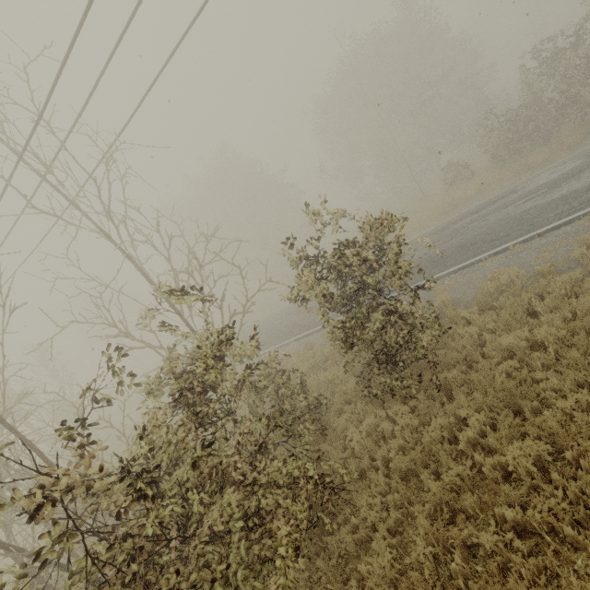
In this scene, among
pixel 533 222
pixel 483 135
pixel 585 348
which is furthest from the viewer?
pixel 483 135

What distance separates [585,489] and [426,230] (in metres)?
17.0

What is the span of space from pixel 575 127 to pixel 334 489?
910 inches

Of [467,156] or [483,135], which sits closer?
[483,135]

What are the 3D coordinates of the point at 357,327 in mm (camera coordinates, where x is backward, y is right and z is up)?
(-6871, 1449, -762)

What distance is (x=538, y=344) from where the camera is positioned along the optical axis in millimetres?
7059

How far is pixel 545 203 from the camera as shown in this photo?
39.2ft

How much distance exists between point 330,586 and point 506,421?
423 cm

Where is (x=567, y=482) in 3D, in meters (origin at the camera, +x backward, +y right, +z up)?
(-4.59, 4.24, -2.92)

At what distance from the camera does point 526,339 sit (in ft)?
23.0

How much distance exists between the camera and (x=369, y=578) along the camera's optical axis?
16.6 ft

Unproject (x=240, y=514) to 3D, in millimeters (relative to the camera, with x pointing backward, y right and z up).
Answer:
(-4117, -766, -3069)

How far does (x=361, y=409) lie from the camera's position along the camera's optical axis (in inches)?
331

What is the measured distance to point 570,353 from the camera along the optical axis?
5.69 meters

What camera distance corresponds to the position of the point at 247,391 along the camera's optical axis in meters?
5.95

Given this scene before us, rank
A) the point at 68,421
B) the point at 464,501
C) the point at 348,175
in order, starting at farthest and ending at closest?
the point at 348,175
the point at 68,421
the point at 464,501

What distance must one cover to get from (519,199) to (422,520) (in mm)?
14729

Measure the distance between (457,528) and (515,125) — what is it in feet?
74.4

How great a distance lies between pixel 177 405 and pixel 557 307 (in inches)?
356

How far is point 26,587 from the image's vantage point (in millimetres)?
2760

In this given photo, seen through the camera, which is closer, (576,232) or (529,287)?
(529,287)

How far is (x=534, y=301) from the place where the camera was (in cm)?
783

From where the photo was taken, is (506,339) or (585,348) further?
(506,339)
